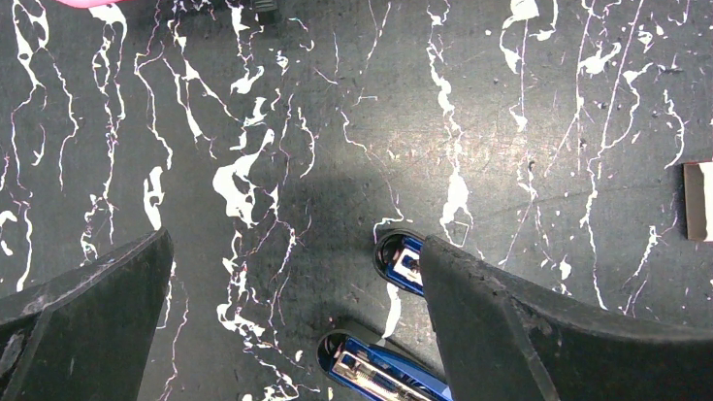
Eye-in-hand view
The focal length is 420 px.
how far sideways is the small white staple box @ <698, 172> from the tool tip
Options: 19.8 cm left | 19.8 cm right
19.8 cm right

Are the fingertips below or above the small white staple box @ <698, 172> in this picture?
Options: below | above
below

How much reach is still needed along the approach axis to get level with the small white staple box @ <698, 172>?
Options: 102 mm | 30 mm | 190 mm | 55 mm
55 mm

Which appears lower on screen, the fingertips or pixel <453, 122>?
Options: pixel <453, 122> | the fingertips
the fingertips

